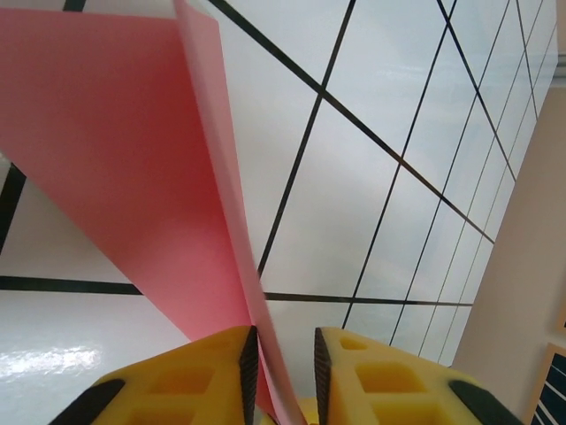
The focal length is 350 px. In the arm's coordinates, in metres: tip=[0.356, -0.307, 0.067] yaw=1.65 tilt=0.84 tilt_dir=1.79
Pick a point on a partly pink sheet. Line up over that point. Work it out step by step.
Partly pink sheet: at (101, 117)
Where the gripper would land: (180, 275)
Offset right in the image ≈ -0.017 m
Offset up in the image ≈ 0.056 m
Image right, in the arm's axes = (cos(yaw), sin(yaw)) = (cos(1.65), sin(1.65)) = (-0.079, 0.997)
Image up, in the arm's axes = (-sin(yaw), cos(yaw)) = (-0.997, -0.079)
Move = offset right × image right + offset up × image up = -0.017 × (-0.079, 0.997) + 0.056 × (-0.997, -0.079) = (-0.054, -0.021) m
Goal = tip + move = (0.356, -0.307) + (-0.054, -0.021) = (0.302, -0.328) m
Distance to move = √((-0.054)² + (-0.021)²) = 0.058 m
Lined up to begin with (within 0.02 m)? 0.058 ≥ 0.02, so no
